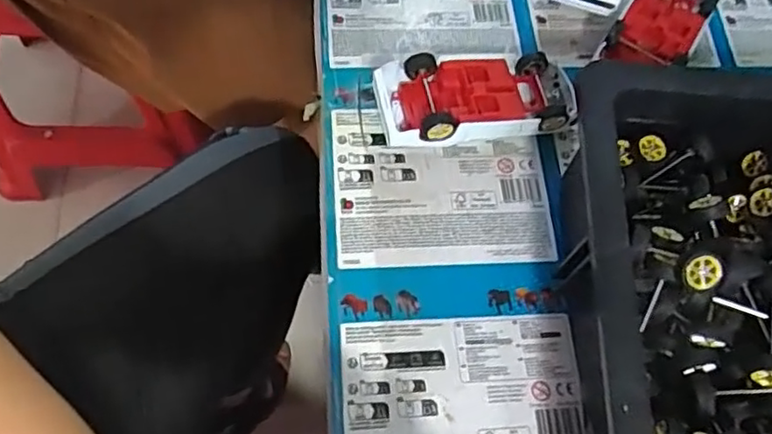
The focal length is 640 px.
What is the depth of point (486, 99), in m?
0.392
